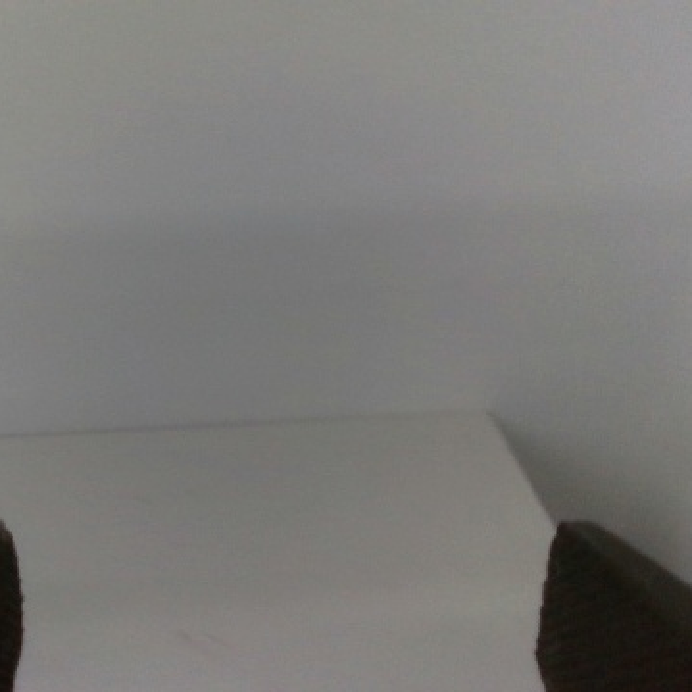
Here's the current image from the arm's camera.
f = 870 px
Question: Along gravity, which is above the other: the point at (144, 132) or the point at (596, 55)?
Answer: point at (596, 55)

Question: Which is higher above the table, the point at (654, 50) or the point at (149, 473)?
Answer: point at (654, 50)

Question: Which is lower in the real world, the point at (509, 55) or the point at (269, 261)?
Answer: point at (269, 261)

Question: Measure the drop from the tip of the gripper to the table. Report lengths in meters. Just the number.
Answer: 0.266

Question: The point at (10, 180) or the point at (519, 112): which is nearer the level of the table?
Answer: point at (10, 180)

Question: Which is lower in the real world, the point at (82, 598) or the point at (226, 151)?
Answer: point at (82, 598)

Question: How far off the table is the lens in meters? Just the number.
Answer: 0.347

